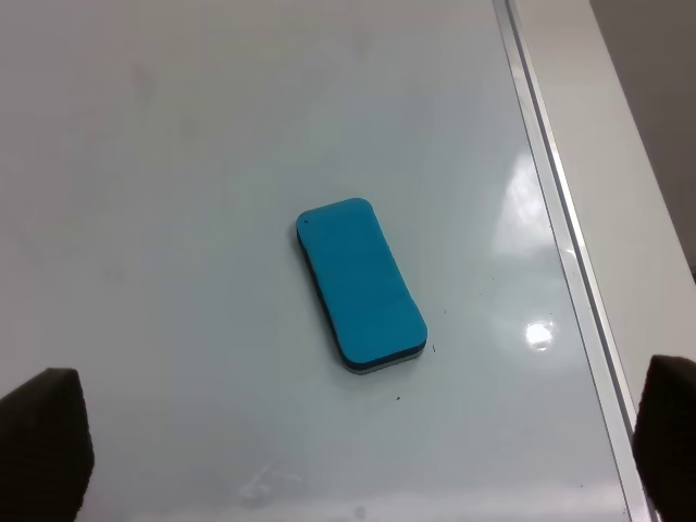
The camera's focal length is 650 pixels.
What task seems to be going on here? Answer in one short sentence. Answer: A gripper seems to be about to pick up a blue eraser from a whiteboard surface.
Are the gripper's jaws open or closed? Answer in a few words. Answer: Wide open
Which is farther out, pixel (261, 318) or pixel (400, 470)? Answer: Pixel (261, 318)
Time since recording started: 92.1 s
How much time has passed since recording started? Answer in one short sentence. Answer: 92.1 seconds have passed since recording started.
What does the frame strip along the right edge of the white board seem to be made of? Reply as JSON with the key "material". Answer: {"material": "metal"}
